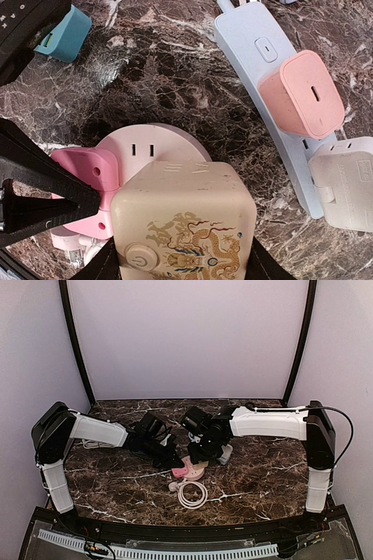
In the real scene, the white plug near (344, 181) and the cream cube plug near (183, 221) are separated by 0.102 metres, point to point.
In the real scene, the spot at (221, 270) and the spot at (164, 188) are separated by 0.042 metres, point to point.
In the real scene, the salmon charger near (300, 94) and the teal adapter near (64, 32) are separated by 0.173 metres, point to point.
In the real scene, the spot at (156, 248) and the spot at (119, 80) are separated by 0.134 metres, point to point.
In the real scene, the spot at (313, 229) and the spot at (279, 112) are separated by 0.138 metres, point to point.
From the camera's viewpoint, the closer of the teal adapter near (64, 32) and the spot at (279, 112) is the spot at (279, 112).
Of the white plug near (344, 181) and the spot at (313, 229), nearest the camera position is the white plug near (344, 181).
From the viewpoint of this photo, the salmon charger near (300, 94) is 0.080 metres away.
